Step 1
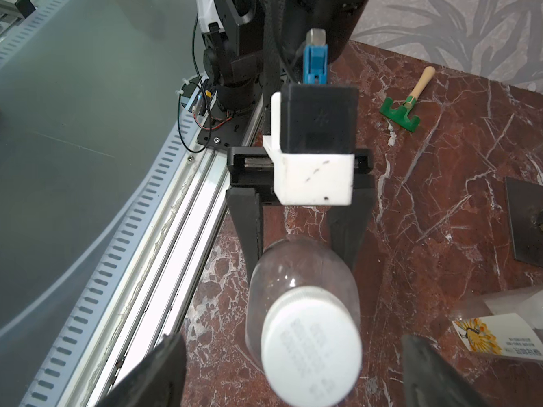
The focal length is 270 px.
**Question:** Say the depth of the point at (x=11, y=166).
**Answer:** around 45.5 cm

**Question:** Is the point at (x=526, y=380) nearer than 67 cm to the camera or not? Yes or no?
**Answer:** yes

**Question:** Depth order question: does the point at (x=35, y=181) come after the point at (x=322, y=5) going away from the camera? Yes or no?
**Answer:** yes

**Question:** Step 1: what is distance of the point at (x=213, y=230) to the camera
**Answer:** around 42.1 cm

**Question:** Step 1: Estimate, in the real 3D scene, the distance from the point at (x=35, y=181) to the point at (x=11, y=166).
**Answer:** around 4.9 cm

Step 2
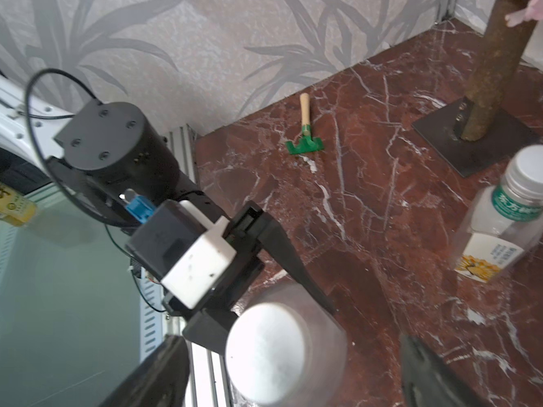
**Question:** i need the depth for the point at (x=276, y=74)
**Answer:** around 69.8 cm

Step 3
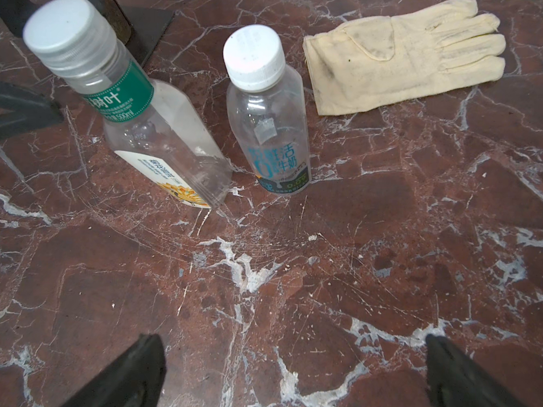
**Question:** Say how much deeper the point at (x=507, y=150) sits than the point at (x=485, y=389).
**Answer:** around 21.7 cm

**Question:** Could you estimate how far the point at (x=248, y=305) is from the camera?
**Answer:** around 28.4 cm

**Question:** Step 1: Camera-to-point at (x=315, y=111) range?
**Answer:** around 10.5 cm

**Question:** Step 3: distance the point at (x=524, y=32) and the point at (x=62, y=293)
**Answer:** around 64.1 cm

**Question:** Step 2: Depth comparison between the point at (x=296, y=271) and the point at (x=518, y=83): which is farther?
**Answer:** the point at (x=518, y=83)

